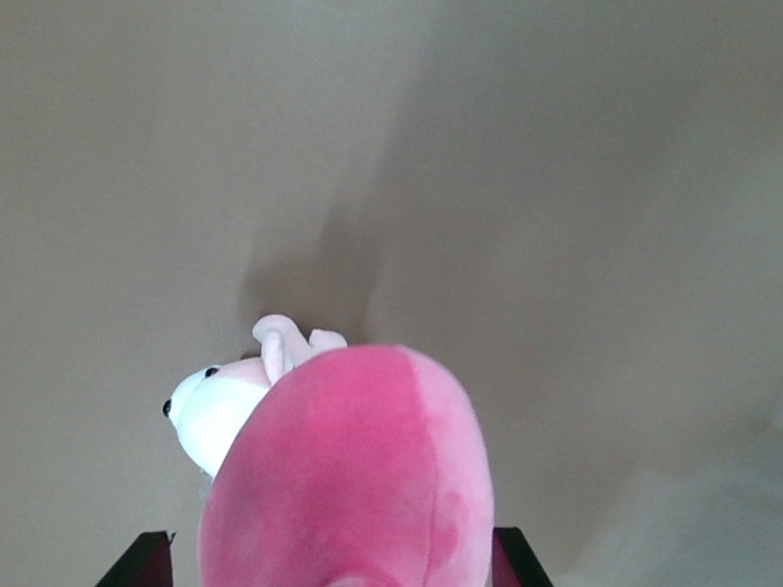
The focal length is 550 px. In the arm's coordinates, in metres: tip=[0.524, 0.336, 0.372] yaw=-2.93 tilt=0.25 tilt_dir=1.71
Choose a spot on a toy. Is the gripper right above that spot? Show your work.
Toy: at (346, 525)
Where the gripper would land: (331, 536)
Offset right in the picture ~ 0.004 m
Offset up in the picture ~ -0.004 m
Picture right, in the arm's axes = (cos(yaw), sin(yaw)) = (cos(-2.93), sin(-2.93)) = (-0.978, -0.210)
Picture up, in the arm's axes = (-sin(yaw), cos(yaw)) = (0.210, -0.978)
Move = offset right * picture right + offset up * picture up = 0.004 * (-0.978, -0.210) + (-0.004) * (0.210, -0.978) = (-0.005, 0.003) m
Target = tip + move = (0.524, 0.336) + (-0.005, 0.003) = (0.519, 0.339) m
Length of the move = sqrt((-0.005)**2 + 0.003**2) = 0.006 m
Lined up (within 0.02 m)? 0.006 < 0.02, so yes
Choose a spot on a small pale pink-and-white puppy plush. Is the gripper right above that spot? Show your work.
Small pale pink-and-white puppy plush: at (212, 403)
Where the gripper would land: (331, 536)
Offset right in the picture ~ -0.106 m
Offset up in the picture ~ -0.074 m (measured in the arm's xy plane; from this camera angle, the point appears above the landing spot)
Picture right, in the arm's axes = (cos(yaw), sin(yaw)) = (cos(-2.93), sin(-2.93)) = (-0.978, -0.210)
Picture up, in the arm's axes = (-sin(yaw), cos(yaw)) = (0.210, -0.978)
Move = offset right * picture right + offset up * picture up = -0.106 * (-0.978, -0.210) + (-0.074) * (0.210, -0.978) = (0.088, 0.095) m
Target = tip + move = (0.524, 0.336) + (0.088, 0.095) = (0.612, 0.431) m
Length of the move = sqrt(0.088**2 + 0.095**2) = 0.129 m
Lined up (within 0.02 m)? 0.129 >= 0.02, so no
